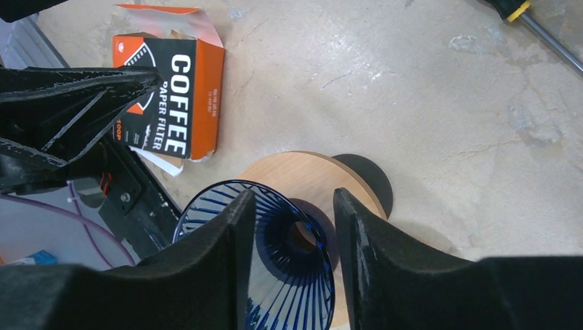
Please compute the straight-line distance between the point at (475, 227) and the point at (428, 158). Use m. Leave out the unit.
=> 0.077
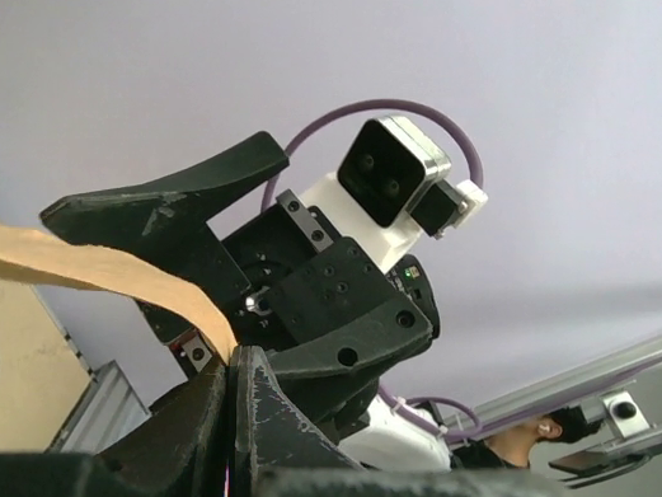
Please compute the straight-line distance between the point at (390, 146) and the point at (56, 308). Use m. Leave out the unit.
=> 0.629
